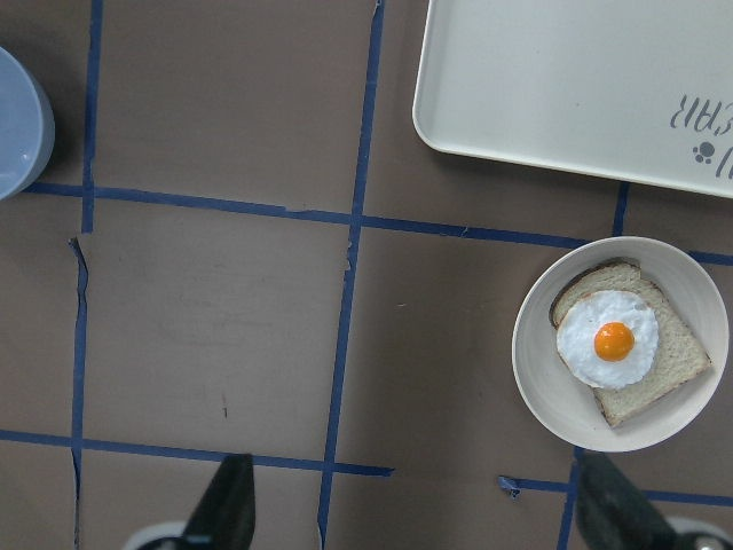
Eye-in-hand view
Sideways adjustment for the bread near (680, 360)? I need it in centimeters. right 27.3
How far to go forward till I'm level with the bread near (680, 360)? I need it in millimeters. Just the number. 320
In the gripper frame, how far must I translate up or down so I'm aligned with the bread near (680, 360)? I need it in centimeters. down 5.3
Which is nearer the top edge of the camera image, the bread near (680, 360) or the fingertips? the bread near (680, 360)
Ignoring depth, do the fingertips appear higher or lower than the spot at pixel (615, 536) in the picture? higher
